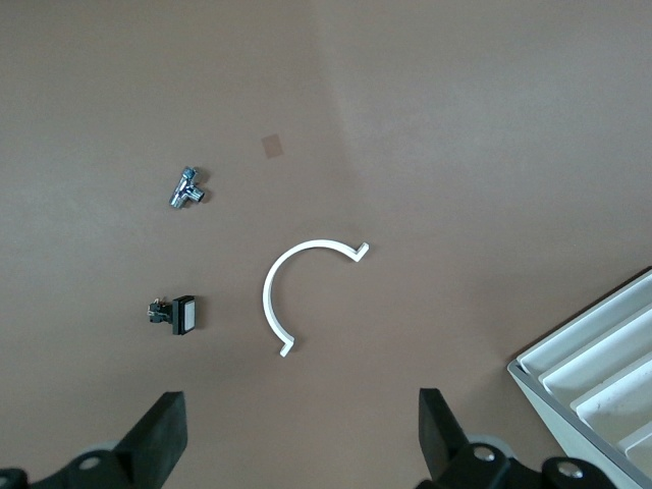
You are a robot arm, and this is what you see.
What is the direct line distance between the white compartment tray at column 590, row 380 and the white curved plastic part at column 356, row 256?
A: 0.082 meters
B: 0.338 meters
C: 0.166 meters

B

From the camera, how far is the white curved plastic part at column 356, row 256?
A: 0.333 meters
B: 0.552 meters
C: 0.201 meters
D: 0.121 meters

B

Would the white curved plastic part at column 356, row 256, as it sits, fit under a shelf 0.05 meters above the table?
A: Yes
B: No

A

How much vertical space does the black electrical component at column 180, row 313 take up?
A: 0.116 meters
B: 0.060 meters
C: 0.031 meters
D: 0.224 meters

C

